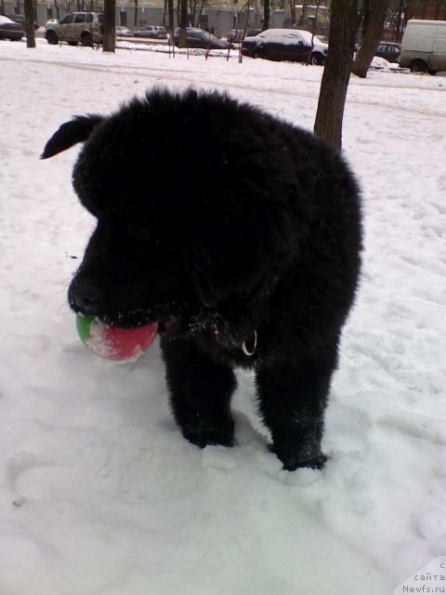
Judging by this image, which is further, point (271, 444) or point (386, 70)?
point (386, 70)

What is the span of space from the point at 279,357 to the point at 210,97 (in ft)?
3.07

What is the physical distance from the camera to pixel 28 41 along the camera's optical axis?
19672 millimetres

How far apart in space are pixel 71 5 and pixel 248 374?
64.8 metres

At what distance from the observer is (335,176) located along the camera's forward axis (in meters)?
1.87

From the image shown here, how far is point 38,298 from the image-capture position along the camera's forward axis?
3287 mm

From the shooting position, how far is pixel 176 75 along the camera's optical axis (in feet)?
45.1

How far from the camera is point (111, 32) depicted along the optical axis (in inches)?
749

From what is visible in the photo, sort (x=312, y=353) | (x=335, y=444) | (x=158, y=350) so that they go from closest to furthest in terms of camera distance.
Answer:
(x=312, y=353), (x=335, y=444), (x=158, y=350)

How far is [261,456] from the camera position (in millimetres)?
2242

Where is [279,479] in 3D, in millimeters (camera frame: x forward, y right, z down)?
(2123, 235, 759)

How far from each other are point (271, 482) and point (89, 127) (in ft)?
5.35

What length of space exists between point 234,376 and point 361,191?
0.96 meters

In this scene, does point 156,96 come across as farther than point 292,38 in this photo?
No

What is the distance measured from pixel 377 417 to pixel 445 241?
2632 mm

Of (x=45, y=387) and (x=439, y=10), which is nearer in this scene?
(x=45, y=387)

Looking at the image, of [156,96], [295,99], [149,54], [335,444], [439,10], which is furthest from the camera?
[439,10]

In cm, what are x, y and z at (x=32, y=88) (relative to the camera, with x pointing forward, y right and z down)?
(969, -364, -398)

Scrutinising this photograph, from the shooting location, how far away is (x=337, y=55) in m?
5.07

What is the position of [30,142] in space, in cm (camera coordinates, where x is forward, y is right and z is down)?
(661, -251, -201)

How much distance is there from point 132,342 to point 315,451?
0.97 m

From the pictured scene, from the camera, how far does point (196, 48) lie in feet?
98.0

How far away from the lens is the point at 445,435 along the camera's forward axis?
231cm
